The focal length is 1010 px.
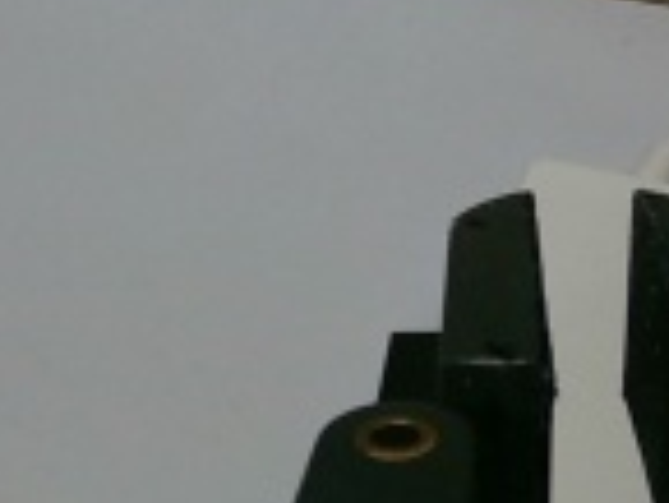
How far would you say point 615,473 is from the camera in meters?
0.159

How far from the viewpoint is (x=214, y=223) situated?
0.249m

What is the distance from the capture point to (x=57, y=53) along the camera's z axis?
306 mm

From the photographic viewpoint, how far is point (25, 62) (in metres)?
0.306

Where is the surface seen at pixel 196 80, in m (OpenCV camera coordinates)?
(-0.037, -0.047, 0.284)

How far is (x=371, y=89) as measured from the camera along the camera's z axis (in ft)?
0.873

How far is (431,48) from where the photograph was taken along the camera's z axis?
27.1 centimetres

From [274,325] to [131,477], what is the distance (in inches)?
1.66

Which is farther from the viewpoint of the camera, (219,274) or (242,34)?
(242,34)

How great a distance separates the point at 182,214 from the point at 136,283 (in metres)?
0.021

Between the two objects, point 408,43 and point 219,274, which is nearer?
point 219,274

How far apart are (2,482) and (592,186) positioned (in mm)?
133

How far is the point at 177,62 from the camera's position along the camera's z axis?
29.1 cm

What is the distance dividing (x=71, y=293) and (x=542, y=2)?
0.474 ft

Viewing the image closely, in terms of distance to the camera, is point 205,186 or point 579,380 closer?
point 579,380

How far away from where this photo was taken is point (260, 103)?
0.272m

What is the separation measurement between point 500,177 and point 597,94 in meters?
0.036

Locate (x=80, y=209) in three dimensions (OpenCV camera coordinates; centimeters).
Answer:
(-6.1, -1.1, 26.2)

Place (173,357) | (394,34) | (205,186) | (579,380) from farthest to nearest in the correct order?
1. (394,34)
2. (205,186)
3. (173,357)
4. (579,380)

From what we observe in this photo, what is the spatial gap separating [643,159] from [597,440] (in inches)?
3.54

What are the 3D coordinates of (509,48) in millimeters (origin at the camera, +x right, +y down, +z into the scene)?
(47, -55, 265)

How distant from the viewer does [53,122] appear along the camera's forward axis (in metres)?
0.286

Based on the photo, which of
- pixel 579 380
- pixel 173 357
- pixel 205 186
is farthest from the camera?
pixel 205 186
